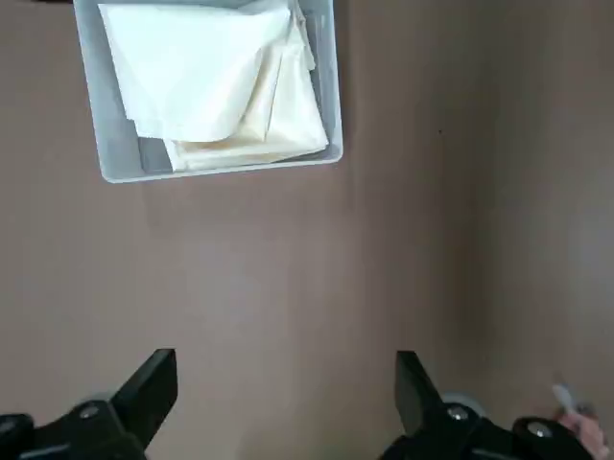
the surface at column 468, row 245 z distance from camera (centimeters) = 60.4
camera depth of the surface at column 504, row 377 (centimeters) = 63.4
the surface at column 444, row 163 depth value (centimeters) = 58.8
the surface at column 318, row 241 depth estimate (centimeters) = 60.5
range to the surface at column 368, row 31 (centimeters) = 56.2
